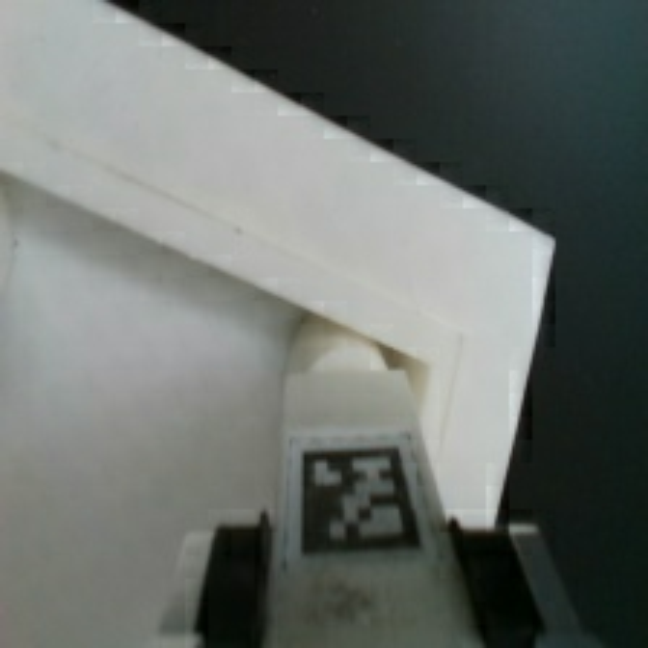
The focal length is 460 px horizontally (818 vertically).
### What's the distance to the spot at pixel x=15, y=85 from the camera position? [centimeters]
10.6 cm, roughly.

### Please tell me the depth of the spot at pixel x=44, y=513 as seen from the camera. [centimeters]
Roughly 14.8 cm.

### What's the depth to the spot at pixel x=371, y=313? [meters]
Roughly 0.121 m from the viewpoint.

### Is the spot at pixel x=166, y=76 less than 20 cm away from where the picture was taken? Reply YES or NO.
YES

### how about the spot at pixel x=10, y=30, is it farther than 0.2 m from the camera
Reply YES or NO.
NO

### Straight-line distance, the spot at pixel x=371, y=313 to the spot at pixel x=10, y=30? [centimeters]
It's about 9.3 cm.

